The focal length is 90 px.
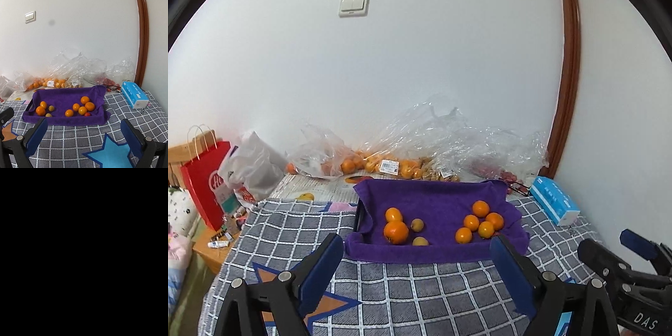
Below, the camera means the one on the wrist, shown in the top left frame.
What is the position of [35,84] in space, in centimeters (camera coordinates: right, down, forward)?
(-33.1, -0.1, 56.1)

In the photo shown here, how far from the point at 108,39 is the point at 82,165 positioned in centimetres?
66.7

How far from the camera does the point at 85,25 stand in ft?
1.66

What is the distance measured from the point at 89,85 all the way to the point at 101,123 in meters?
0.27

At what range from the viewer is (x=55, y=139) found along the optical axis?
0.847ft

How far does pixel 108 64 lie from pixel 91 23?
31.3cm

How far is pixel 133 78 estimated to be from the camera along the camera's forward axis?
662 millimetres

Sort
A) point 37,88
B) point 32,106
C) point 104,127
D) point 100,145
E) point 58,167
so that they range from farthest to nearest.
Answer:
point 37,88 > point 32,106 > point 104,127 > point 100,145 > point 58,167

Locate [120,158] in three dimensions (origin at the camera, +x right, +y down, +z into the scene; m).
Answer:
(0.108, 0.213, 0.186)

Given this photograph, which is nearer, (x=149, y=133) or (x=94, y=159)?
(x=94, y=159)

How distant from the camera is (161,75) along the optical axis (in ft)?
1.35

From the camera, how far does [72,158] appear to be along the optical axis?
0.19m

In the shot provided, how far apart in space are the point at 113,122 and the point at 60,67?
1.446 ft

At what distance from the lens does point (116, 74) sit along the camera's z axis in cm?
56.8

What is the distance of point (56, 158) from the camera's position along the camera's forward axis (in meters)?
0.19

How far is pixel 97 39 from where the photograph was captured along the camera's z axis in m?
0.55

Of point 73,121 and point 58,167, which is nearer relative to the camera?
point 58,167

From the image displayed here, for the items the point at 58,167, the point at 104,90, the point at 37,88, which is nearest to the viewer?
the point at 58,167

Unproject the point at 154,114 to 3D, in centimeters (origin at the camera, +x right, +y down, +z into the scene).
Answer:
(32.8, 13.2, 31.5)

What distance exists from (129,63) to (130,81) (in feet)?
0.56

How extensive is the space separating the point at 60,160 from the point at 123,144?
0.20 metres

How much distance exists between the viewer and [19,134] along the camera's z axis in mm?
250

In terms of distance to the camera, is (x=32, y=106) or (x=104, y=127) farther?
(x=32, y=106)
